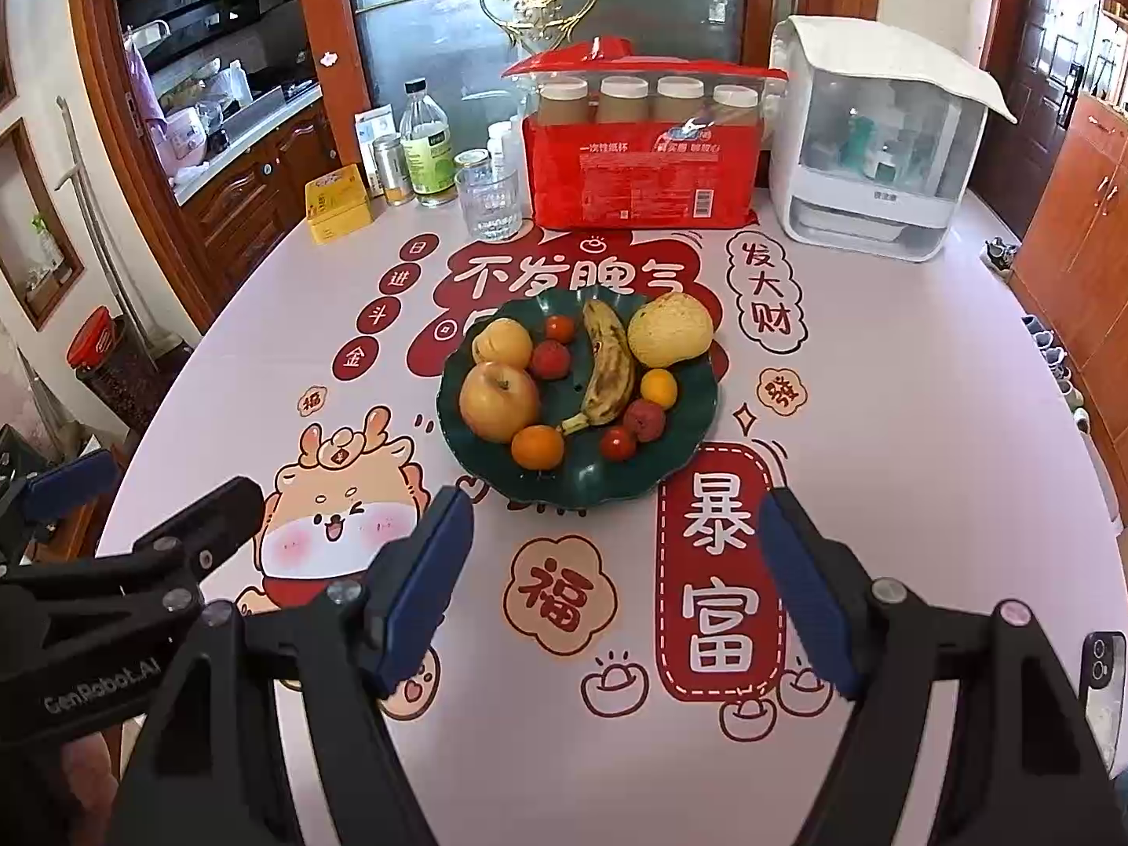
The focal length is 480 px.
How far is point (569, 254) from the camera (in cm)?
57.0
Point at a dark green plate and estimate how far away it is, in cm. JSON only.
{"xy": [584, 479], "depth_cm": 36.3}
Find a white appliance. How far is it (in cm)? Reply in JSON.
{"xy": [881, 114], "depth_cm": 44.4}
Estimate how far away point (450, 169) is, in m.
0.644
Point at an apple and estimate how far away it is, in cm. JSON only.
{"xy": [497, 394], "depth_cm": 35.5}
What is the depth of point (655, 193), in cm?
55.8
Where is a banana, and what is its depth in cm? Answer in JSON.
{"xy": [611, 387], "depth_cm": 38.5}
